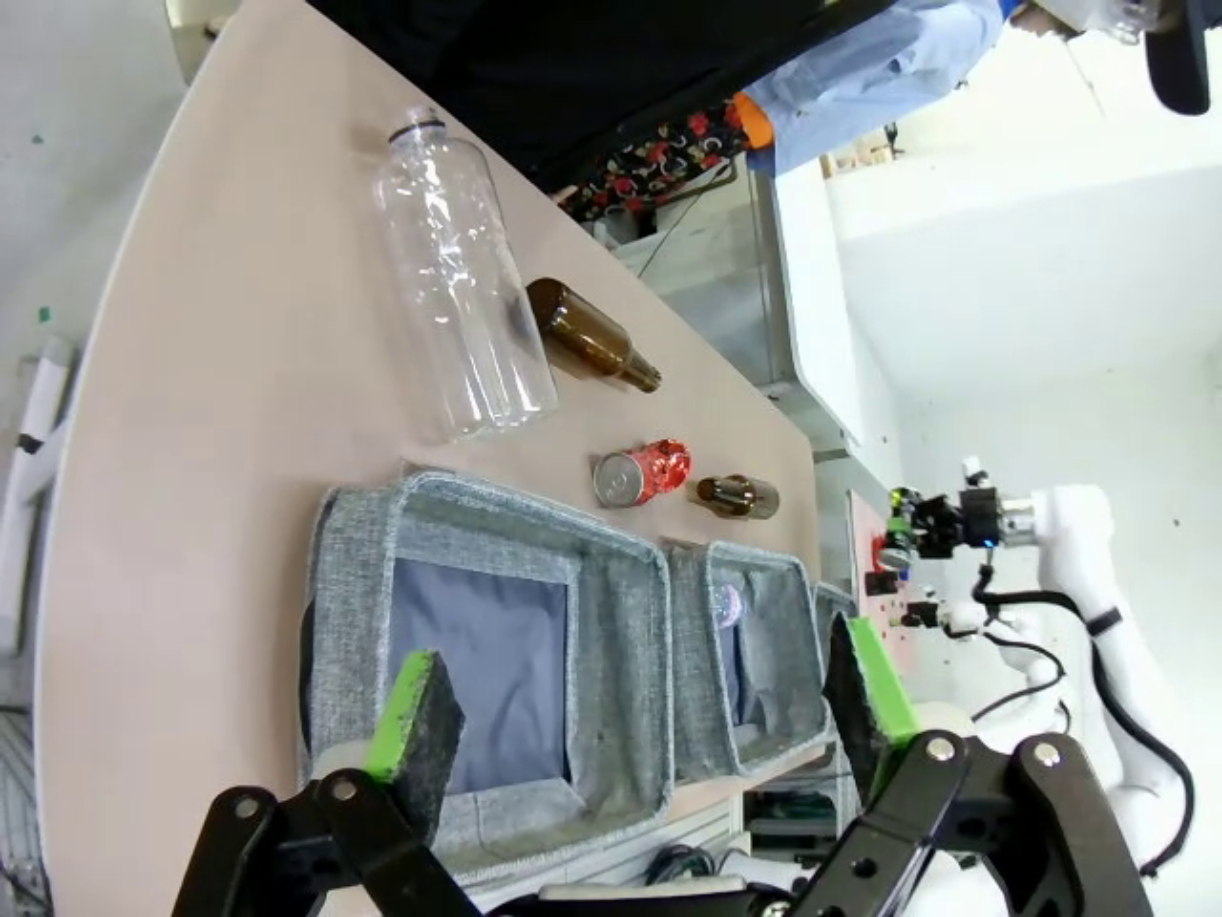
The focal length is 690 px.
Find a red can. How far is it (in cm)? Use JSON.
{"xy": [631, 478], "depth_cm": 61.2}
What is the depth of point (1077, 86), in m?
2.251
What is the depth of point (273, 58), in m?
0.370
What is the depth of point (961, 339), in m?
2.733
